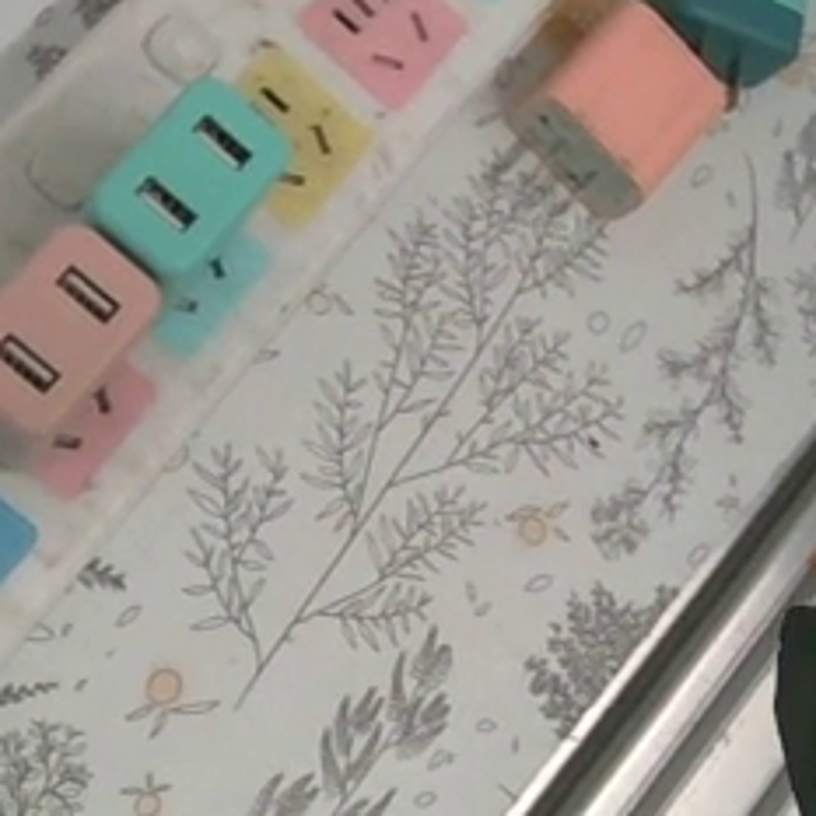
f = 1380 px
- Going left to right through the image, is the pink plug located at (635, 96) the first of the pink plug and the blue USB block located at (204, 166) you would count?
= no
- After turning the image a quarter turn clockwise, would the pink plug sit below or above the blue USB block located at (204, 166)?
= below
